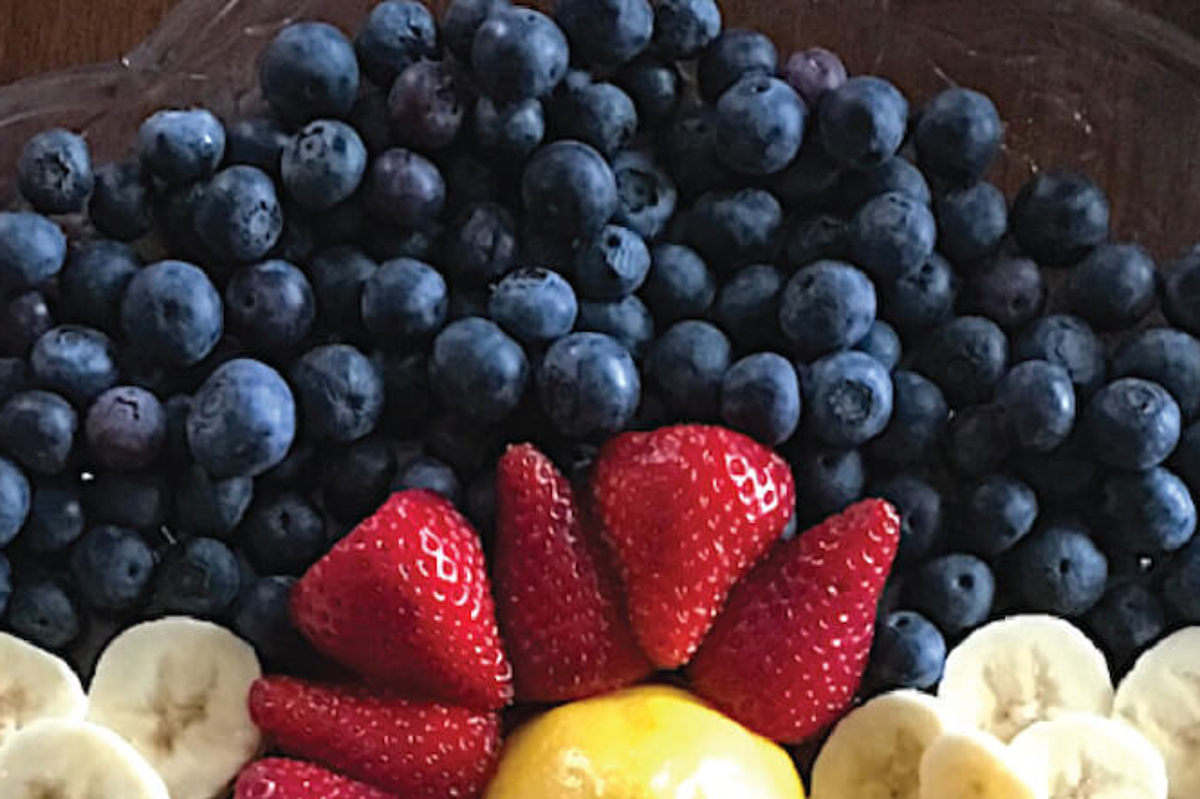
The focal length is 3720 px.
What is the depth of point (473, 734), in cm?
62.8
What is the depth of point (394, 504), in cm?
61.3
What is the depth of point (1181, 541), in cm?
62.6
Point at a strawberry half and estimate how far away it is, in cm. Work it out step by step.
Position in the image: (383, 740)
Edges: (249, 702), (491, 772)
Apparent span = √((491 - 249)² + (772 - 702)²) = 252 px
Actual span ≈ 4.2 cm
Distance = focal length × actual span / apparent span = 3720 × 4.2 / 252 = 62.0 cm
